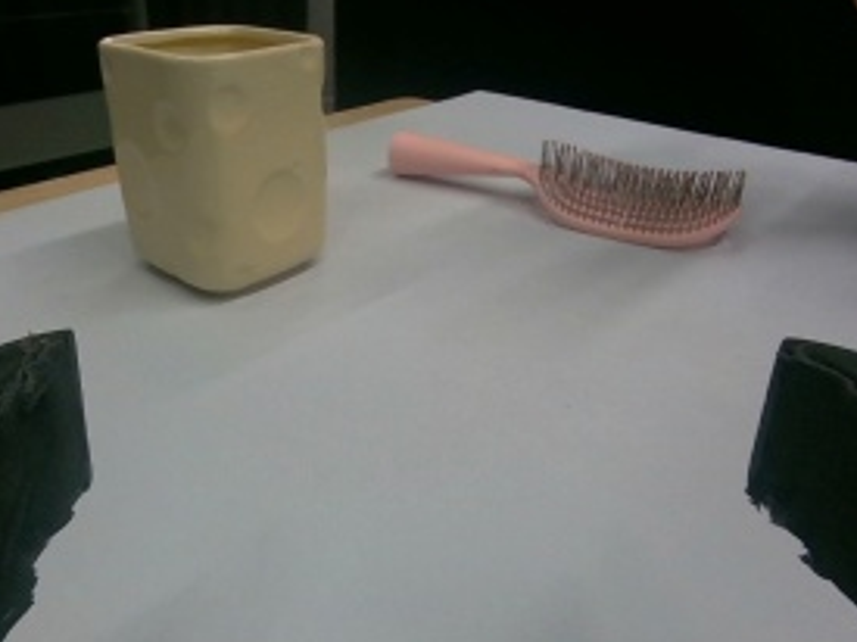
need width of the cream square cup seen at (219, 154)
Give it in m.
0.098 meters
From this vantage point, how far off is the cream square cup seen at (219, 154)? Give it in m.
0.282 meters
In the actual world, the cream square cup seen at (219, 154) is how far from the pink hairbrush seen at (590, 188)? Give it in m.
0.246 meters
